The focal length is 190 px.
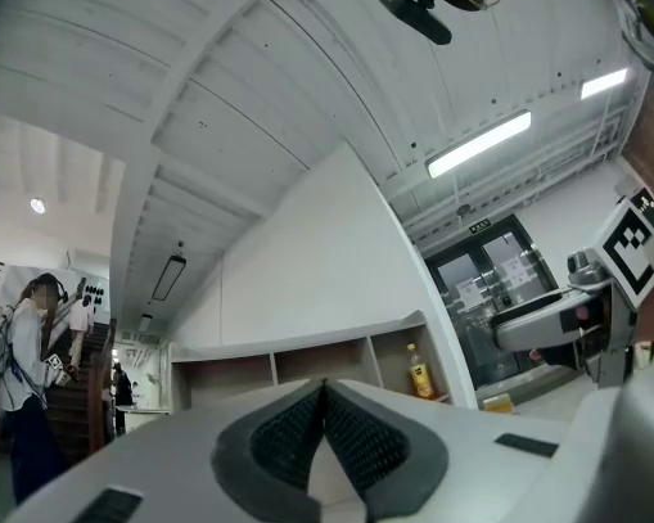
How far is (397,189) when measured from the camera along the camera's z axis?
1970 millimetres

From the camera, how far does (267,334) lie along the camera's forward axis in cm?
134.3

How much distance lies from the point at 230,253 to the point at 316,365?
205.4cm

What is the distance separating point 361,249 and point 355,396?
41.34 inches

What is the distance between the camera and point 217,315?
1.986m

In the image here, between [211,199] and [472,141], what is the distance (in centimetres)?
240.5

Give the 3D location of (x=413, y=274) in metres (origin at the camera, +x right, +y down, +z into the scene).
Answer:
(0.407, 0.055, 0.879)

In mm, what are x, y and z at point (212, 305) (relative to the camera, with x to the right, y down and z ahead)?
(-1432, 524, 2154)

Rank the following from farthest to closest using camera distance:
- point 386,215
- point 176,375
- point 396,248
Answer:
1. point 386,215
2. point 396,248
3. point 176,375

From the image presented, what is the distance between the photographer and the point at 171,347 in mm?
440

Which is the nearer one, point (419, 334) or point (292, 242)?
point (419, 334)

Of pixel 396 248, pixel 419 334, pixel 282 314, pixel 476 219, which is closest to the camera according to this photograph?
pixel 419 334

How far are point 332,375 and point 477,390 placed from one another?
3139 mm

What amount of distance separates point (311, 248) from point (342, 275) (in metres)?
0.360

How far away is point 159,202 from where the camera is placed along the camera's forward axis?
5.150 feet

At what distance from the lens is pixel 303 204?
161.4 cm

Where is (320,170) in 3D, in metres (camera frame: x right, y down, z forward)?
(-0.051, -0.802, 1.646)

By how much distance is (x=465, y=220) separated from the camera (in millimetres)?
2840

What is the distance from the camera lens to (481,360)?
7.677 feet

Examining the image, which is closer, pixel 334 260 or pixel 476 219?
pixel 334 260

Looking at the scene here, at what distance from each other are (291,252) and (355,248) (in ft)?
1.881

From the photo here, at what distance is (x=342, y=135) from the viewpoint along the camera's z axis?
5.152 ft

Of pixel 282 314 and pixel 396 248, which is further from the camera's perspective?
pixel 282 314
